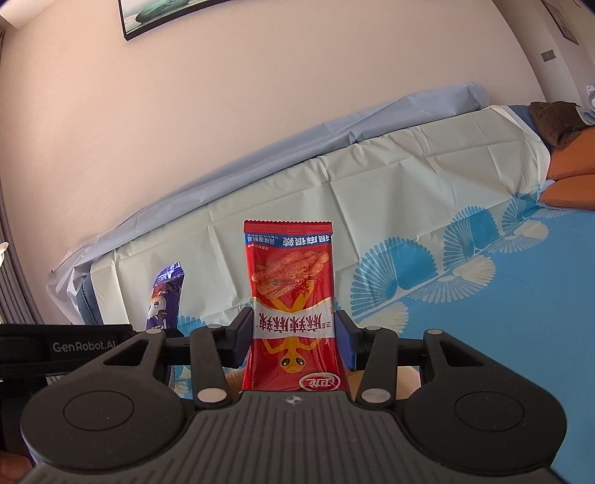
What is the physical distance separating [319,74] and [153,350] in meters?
1.005

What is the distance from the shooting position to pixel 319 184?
0.708 meters

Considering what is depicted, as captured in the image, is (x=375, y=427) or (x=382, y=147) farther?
(x=382, y=147)

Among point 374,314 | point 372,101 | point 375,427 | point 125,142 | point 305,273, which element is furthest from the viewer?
point 372,101

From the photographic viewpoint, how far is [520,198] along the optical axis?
2.430 ft

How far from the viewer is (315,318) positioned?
0.466ft

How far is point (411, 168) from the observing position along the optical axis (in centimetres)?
72.3

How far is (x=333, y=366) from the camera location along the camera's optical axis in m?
0.127

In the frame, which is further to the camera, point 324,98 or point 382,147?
point 324,98

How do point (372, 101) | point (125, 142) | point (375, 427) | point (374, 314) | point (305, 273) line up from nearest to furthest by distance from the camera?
point (375, 427) → point (305, 273) → point (374, 314) → point (125, 142) → point (372, 101)

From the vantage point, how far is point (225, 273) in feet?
2.202

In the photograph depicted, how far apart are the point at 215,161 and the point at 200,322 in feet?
1.593

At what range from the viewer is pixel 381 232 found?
0.706m

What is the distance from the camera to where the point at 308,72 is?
82.8 centimetres

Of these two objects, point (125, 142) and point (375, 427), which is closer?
point (375, 427)

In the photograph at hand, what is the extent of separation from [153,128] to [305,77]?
54.6 cm

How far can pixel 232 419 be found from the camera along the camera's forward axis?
0.163 feet

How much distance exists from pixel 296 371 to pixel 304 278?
0.054m

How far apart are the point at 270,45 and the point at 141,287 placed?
907 mm

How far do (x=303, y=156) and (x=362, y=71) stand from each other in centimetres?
47.7

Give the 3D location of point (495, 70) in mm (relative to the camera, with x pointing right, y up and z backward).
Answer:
(1037, 926, -917)

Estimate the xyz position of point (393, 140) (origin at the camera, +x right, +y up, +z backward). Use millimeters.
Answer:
(292, 323, -740)

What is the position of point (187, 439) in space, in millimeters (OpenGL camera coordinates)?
(-21, -37, -42)
